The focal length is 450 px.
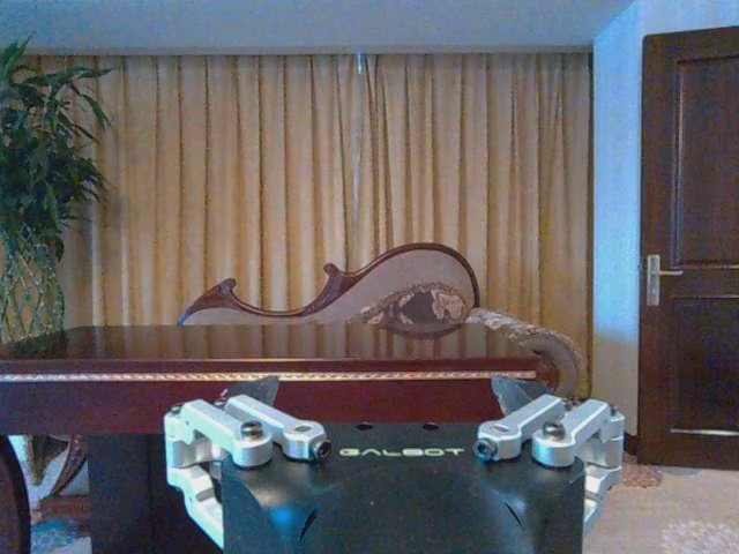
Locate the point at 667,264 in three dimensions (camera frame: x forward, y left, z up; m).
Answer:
(2.079, -1.408, 0.073)

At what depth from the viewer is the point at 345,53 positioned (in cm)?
296.3

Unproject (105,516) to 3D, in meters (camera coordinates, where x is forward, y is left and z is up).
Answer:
(1.319, 0.762, -0.697)

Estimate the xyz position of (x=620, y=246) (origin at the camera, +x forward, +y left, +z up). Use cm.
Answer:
(234.5, -133.8, 17.8)

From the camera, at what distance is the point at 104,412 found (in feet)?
2.90

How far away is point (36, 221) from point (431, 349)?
2328 mm

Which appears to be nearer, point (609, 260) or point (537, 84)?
point (609, 260)

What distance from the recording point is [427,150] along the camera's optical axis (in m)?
3.02

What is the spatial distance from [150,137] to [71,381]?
2535 millimetres

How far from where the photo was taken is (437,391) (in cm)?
87.1

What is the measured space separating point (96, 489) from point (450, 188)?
2524 millimetres

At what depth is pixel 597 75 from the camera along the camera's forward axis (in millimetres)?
2569

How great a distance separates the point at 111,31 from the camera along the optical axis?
2506 millimetres

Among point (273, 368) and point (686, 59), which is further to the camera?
point (686, 59)

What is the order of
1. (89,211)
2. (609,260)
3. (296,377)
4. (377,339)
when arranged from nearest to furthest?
(296,377)
(377,339)
(609,260)
(89,211)

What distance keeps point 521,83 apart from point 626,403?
2102mm

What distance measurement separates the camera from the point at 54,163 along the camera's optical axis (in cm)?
230.5

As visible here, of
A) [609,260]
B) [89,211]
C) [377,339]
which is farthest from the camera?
[89,211]

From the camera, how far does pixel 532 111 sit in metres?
3.02

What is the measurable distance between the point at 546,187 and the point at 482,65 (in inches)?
36.54

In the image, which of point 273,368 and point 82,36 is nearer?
point 273,368

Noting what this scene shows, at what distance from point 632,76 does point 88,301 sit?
3475mm

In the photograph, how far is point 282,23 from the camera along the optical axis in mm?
2455
